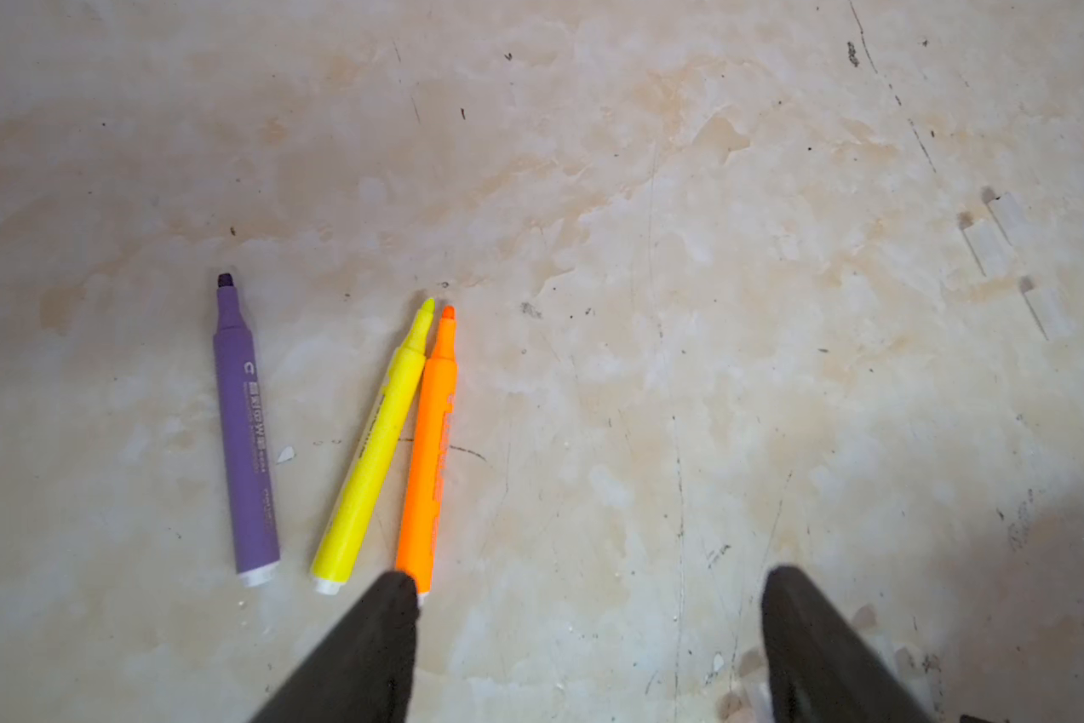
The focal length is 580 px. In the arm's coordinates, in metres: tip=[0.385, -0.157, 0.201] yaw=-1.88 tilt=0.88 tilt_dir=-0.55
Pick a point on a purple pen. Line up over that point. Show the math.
Purple pen: pixel (234, 343)
Where the gripper would land: (472, 550)
Error right in the picture ≈ -0.108 m
Error up in the picture ≈ 0.078 m
Picture right, in the arm's axes = (cos(yaw), sin(yaw)) = (cos(-1.88), sin(-1.88)) = (-0.304, -0.953)
Picture up, in the arm's axes = (-sin(yaw), cos(yaw)) = (0.953, -0.304)
Move = error right · picture right + error up · picture up = -0.108 · (-0.304, -0.953) + 0.078 · (0.953, -0.304) = (0.107, 0.079) m
New position = tip + move = (0.385, -0.157) + (0.107, 0.079) = (0.492, -0.078) m
Distance to move = √(0.107² + 0.079²) = 0.133 m
Lined up before moving (within 0.02 m)? 0.133 ≥ 0.02, so no
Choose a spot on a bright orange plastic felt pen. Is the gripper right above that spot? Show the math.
Bright orange plastic felt pen: pixel (421, 510)
Where the gripper would land: (472, 550)
Error right in the picture ≈ -0.024 m
Error up in the picture ≈ 0.015 m
Picture right, in the arm's axes = (cos(yaw), sin(yaw)) = (cos(-1.88), sin(-1.88)) = (-0.304, -0.953)
Picture up, in the arm's axes = (-sin(yaw), cos(yaw)) = (0.953, -0.304)
Move = error right · picture right + error up · picture up = -0.024 · (-0.304, -0.953) + 0.015 · (0.953, -0.304) = (0.022, 0.018) m
New position = tip + move = (0.385, -0.157) + (0.022, 0.018) = (0.407, -0.139) m
Distance to move = √(0.022² + 0.018²) = 0.028 m
Lined up (within 0.02 m)? 0.028 ≥ 0.02, so no
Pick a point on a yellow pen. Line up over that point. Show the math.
Yellow pen: pixel (353, 510)
Where the gripper would land: (472, 550)
Error right in the picture ≈ -0.051 m
Error up in the picture ≈ 0.015 m
Picture right, in the arm's axes = (cos(yaw), sin(yaw)) = (cos(-1.88), sin(-1.88)) = (-0.304, -0.953)
Picture up, in the arm's axes = (-sin(yaw), cos(yaw)) = (0.953, -0.304)
Move = error right · picture right + error up · picture up = -0.051 · (-0.304, -0.953) + 0.015 · (0.953, -0.304) = (0.030, 0.044) m
New position = tip + move = (0.385, -0.157) + (0.030, 0.044) = (0.415, -0.113) m
Distance to move = √(0.030² + 0.044²) = 0.053 m
Lined up before moving (within 0.02 m)? 0.053 ≥ 0.02, so no
